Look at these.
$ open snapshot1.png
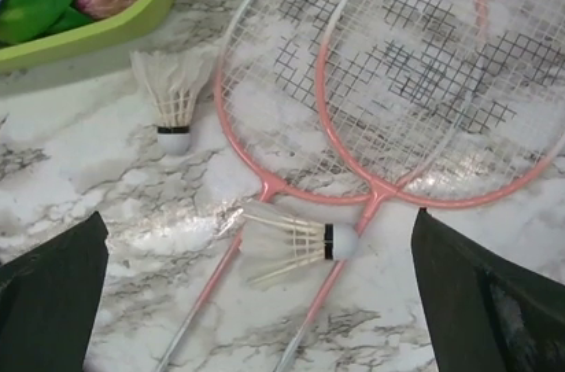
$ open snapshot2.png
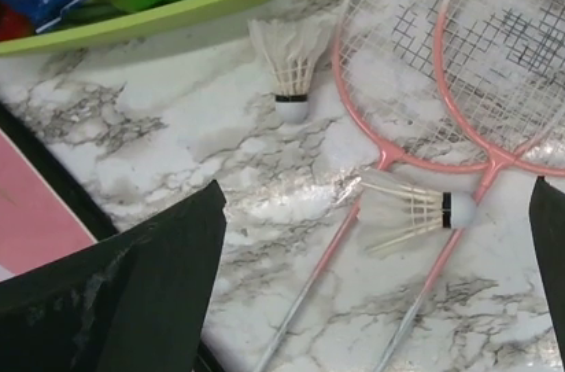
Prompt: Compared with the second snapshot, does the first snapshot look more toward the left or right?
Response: right

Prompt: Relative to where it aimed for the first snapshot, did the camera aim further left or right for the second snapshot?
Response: left

